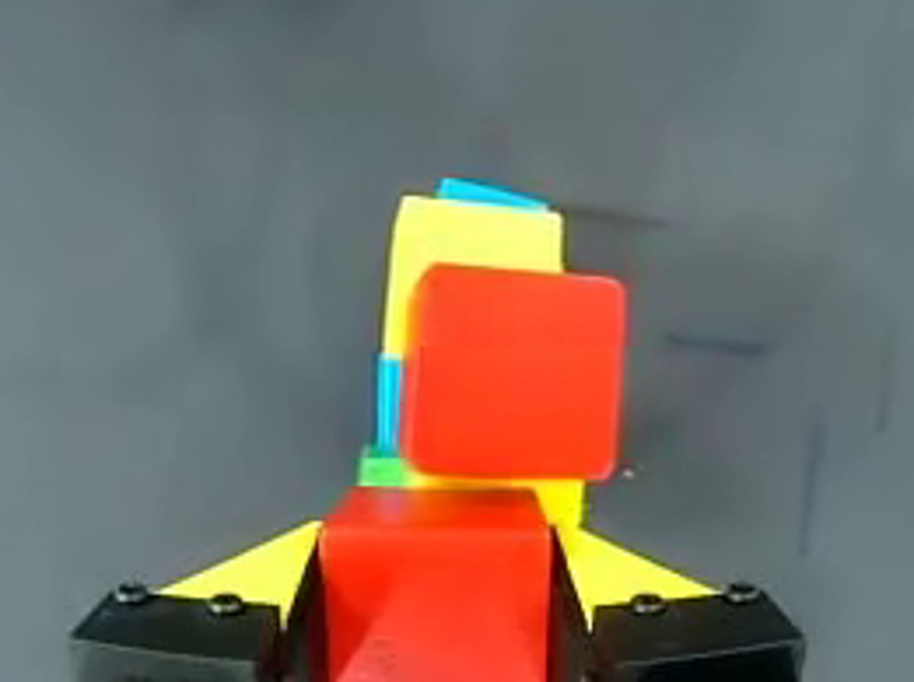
Hey, how wide's the small red plastic cube at (x=516, y=351)? Round it. Answer in a sentence. For the small red plastic cube at (x=516, y=351), the width is 3 cm.
Tell me the distance from the viewpoint to the small red plastic cube at (x=516, y=351). Round it. Answer in a sentence. The image puts the small red plastic cube at (x=516, y=351) at a depth of 10 cm.
